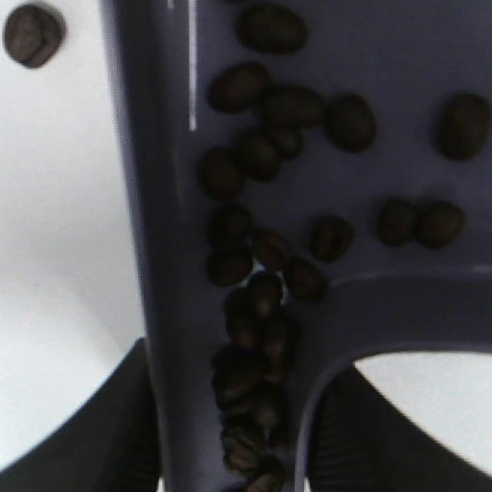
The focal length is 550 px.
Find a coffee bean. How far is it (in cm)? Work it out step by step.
Position in the image: (271, 29)
Endpoints: (237, 21), (307, 35)
Apparent size = sqrt((307 - 237)^2 + (35 - 21)^2) = 71 px
Real size ≈ 1.2 cm
Depth = focal length * real size / apparent size = 550 * 1.2 / 71 = 9.3 cm
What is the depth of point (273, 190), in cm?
10.7
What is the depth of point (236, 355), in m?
0.12
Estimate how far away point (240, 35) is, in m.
0.09
